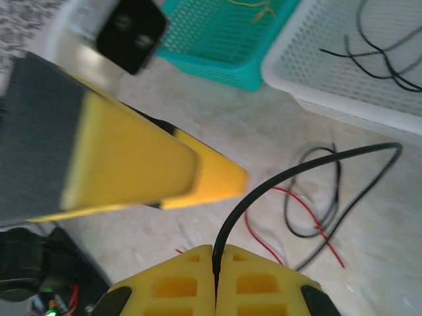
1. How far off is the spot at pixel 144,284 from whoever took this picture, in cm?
6.5 centimetres
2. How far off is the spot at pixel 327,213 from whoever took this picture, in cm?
33.1 centimetres
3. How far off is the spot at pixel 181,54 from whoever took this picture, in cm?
41.8 centimetres
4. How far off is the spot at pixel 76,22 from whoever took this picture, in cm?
13.3 centimetres
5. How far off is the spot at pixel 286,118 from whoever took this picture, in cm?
41.3 centimetres
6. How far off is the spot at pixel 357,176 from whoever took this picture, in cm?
33.6 centimetres
